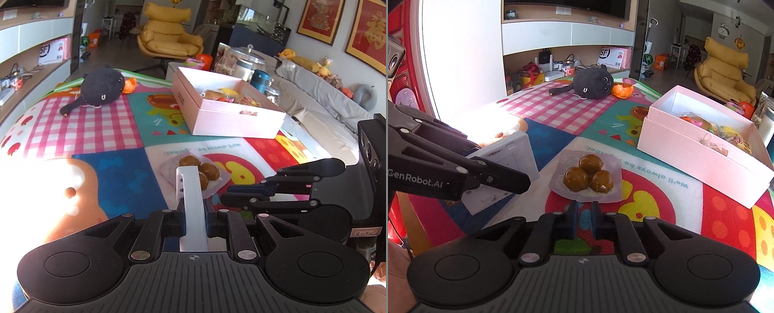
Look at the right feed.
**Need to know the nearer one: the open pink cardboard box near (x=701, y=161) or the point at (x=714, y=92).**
the open pink cardboard box near (x=701, y=161)

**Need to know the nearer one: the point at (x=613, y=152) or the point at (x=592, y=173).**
the point at (x=592, y=173)

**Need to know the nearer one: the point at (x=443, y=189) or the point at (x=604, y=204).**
the point at (x=443, y=189)

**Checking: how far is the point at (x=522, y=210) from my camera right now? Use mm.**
164 millimeters

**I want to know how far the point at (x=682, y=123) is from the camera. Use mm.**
186 millimeters

